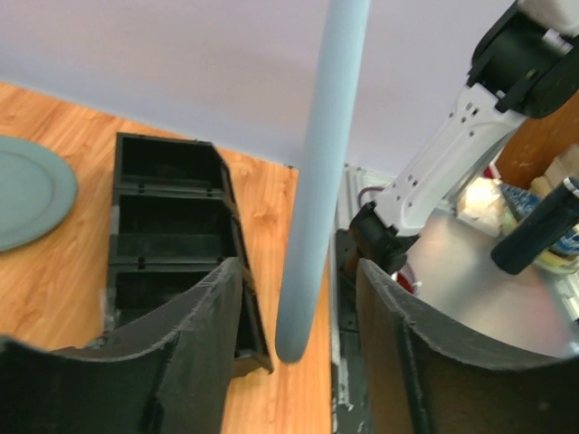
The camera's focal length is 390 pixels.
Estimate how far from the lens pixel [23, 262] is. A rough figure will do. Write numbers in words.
forty-eight centimetres

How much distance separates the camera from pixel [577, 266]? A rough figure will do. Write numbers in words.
eighty-one centimetres

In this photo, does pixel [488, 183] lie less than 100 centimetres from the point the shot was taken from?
yep

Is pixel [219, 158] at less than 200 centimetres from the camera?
yep

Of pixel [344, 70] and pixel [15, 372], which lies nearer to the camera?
pixel [15, 372]

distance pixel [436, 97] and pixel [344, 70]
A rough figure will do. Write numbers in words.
seventy-three centimetres

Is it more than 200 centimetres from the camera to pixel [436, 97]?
nope

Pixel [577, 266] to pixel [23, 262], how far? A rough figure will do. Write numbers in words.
one hundred centimetres

